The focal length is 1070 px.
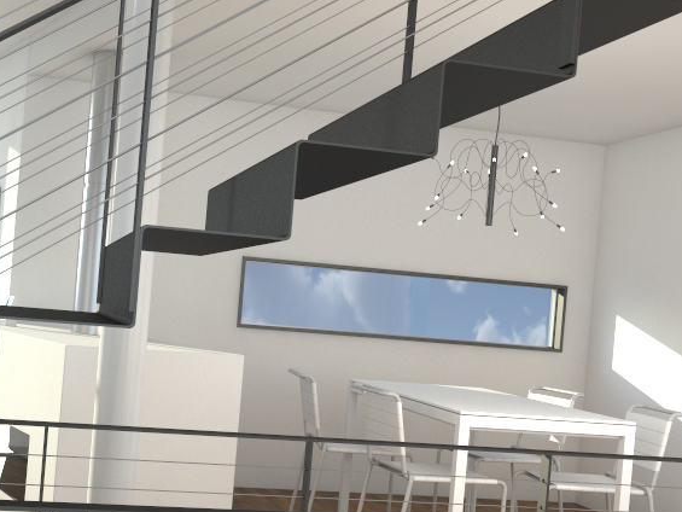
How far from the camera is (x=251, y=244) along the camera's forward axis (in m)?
1.99

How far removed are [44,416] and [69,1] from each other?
198 centimetres

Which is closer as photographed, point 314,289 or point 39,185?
point 39,185

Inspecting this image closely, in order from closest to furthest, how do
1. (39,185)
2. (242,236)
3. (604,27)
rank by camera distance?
(242,236)
(604,27)
(39,185)

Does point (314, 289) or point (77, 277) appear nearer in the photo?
point (77, 277)

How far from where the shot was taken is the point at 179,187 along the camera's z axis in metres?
6.01

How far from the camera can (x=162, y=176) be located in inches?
236

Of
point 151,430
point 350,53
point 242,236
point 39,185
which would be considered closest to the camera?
point 242,236

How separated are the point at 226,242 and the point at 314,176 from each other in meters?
0.35

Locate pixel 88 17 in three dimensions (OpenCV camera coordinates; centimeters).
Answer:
(-117, -110, 493)

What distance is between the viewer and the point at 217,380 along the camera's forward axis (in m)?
4.22

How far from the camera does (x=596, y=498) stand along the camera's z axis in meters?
6.40

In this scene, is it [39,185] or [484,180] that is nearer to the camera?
[39,185]

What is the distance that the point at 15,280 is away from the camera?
5.74m

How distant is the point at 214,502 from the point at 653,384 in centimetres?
285

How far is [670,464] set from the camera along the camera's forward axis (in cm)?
575

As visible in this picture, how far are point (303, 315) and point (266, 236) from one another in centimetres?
452

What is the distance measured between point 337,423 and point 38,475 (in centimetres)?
248

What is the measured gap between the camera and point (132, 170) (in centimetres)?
329

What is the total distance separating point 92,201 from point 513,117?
2.41m

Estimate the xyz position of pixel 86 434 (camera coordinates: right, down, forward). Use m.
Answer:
(-0.95, 0.67, 3.93)

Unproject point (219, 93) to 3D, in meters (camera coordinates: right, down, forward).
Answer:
(-0.68, -0.90, 5.95)

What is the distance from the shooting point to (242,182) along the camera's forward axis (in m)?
2.25
